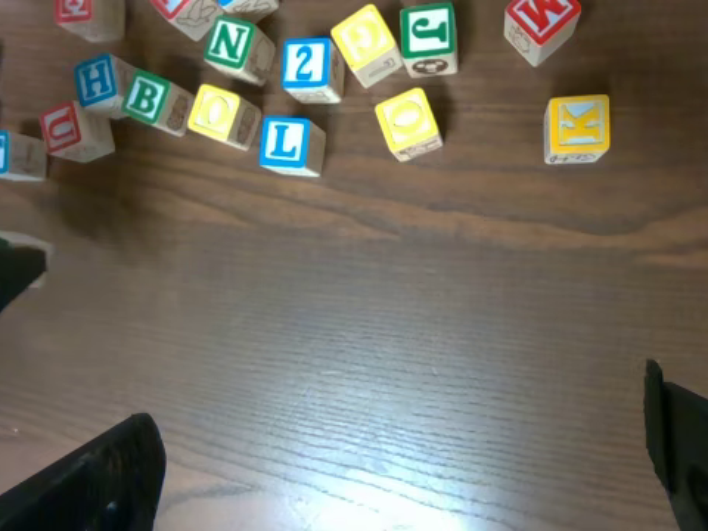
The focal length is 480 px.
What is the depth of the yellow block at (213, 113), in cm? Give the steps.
Real span ≈ 2.9 cm
Endpoints: (206, 134), (222, 90)
Apparent span = √((222 - 206)² + (134 - 90)²) = 47 px
Depth = focal length × real span / apparent span = 480 × 2.9 / 47 = 29.6 cm
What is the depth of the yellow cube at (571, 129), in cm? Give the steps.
Real span ≈ 3.3 cm
Endpoints: (545, 131), (610, 128)
Apparent span = √((610 - 545)² + (131 - 128)²) = 65 px
Depth = focal length × real span / apparent span = 480 × 3.3 / 65 = 24.4 cm
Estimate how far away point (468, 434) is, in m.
0.294
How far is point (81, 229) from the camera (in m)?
0.353
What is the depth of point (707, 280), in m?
0.267
